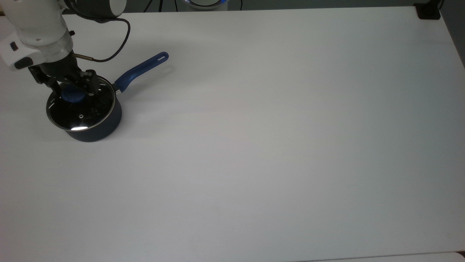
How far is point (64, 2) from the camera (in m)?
0.590
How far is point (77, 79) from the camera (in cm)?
72.6
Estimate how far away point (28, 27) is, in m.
0.555
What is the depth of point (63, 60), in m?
0.658
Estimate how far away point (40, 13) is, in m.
0.544
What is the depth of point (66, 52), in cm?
64.3
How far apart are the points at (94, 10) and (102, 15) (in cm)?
1.7
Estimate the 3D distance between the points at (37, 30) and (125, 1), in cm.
16.3
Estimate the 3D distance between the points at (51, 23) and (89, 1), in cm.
7.8
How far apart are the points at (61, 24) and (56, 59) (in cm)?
7.1
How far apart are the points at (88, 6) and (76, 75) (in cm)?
19.1
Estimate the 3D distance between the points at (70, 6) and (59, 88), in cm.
27.2
